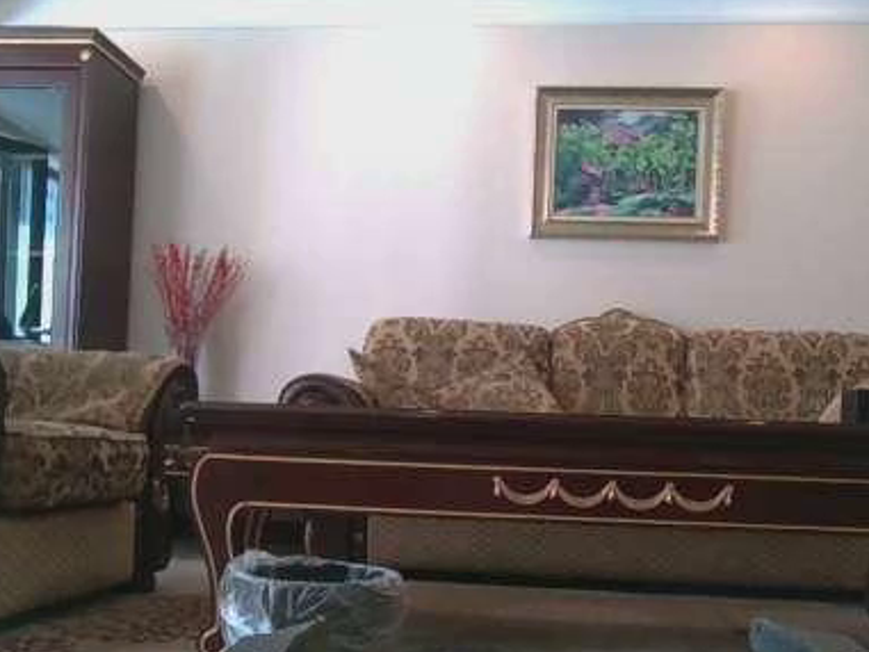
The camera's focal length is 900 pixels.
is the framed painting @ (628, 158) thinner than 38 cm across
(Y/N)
N.
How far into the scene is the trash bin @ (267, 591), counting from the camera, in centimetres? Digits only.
109.9
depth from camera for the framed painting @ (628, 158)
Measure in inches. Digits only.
149.5
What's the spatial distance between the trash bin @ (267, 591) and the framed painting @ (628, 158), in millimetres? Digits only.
3136
